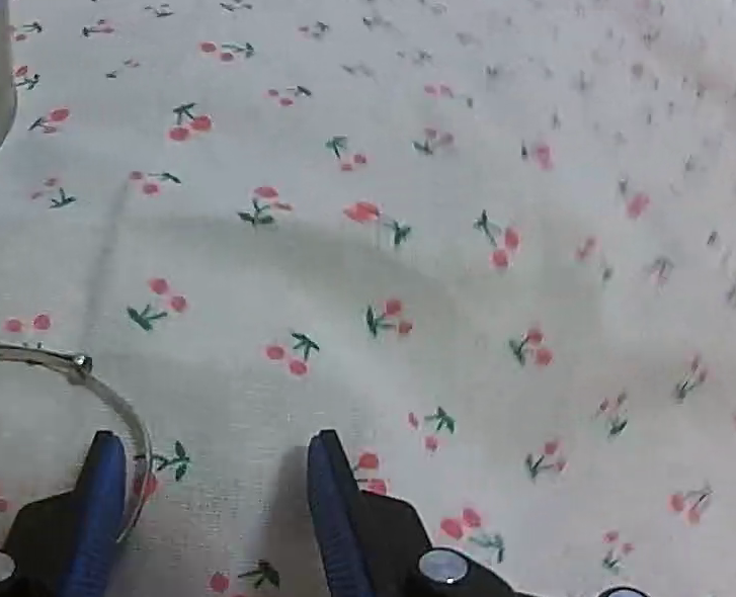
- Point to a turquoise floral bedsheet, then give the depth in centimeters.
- Not visible.
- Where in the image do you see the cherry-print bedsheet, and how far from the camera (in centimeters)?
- <416, 227>, 17.0 centimeters
